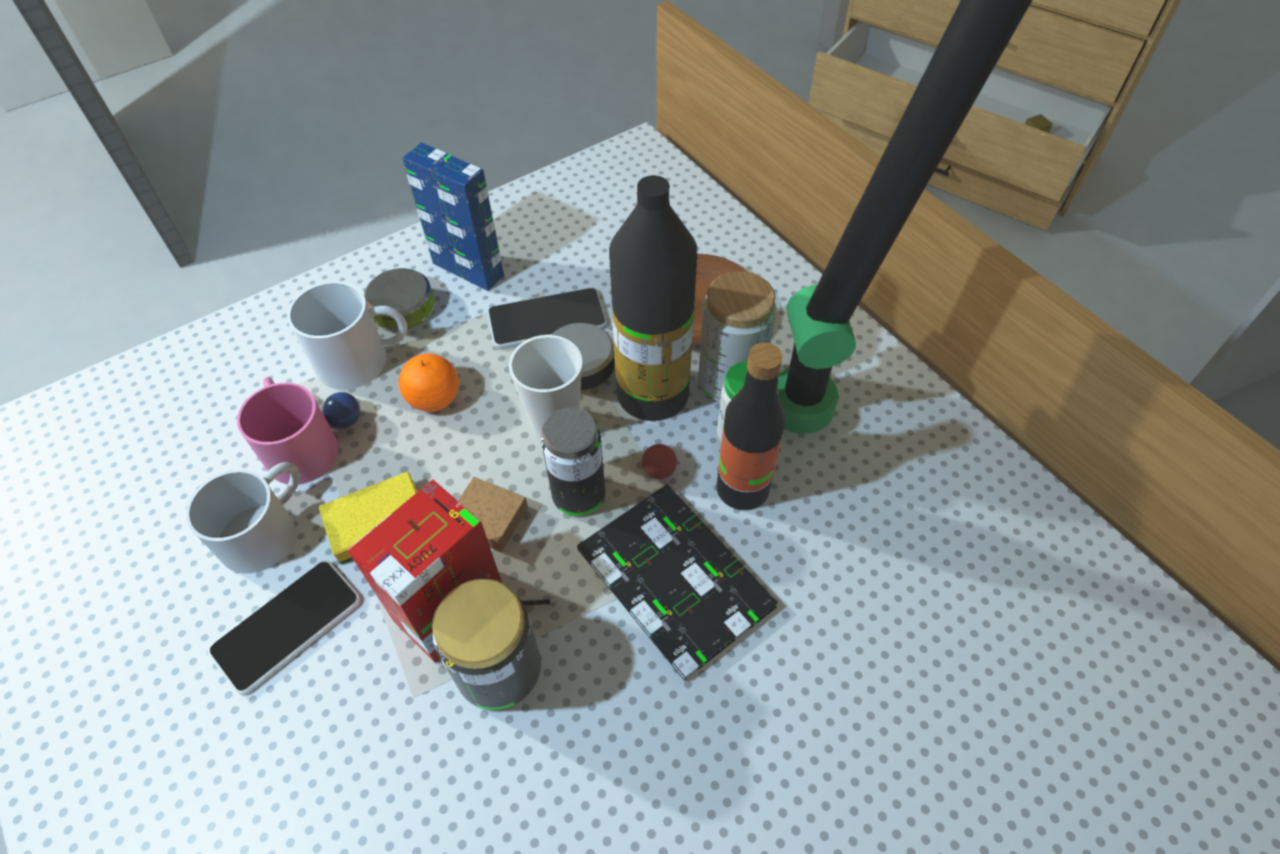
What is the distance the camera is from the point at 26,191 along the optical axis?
234.1 cm

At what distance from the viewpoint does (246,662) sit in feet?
2.746

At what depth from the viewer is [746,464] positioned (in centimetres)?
86.1

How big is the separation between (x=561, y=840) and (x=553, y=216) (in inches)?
31.99

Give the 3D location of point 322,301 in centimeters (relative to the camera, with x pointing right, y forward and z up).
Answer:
(-38.3, 102.7, 15.1)

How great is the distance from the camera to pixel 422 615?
766mm

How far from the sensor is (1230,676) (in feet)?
2.712

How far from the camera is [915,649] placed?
2.774ft

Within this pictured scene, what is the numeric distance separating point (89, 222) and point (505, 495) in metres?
1.983

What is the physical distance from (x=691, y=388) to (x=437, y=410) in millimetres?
305

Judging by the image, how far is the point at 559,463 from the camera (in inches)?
33.25

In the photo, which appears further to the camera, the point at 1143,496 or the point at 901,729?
the point at 1143,496

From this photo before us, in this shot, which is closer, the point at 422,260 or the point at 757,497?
the point at 757,497

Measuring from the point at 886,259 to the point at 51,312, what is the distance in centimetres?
202.5

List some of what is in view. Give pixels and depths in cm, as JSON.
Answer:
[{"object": "jar", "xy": [733, 325], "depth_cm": 90.6}, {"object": "phone", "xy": [544, 316], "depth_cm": 109.3}]

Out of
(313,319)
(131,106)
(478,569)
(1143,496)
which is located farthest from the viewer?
(131,106)

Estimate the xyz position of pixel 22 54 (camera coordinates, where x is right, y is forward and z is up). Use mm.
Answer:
(-1795, 2474, 1083)

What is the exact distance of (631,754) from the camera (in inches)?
31.15
